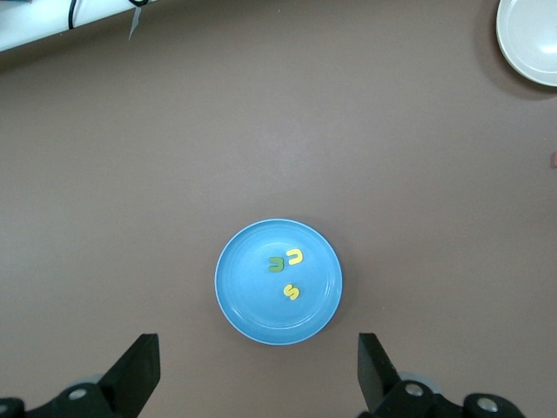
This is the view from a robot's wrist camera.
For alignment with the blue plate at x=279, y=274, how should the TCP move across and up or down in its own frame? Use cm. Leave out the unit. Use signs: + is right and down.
0.7, 7.0

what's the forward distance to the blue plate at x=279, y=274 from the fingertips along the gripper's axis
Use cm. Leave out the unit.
37.1

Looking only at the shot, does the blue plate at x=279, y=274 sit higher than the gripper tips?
yes

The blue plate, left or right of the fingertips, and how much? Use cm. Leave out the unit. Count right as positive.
0.7

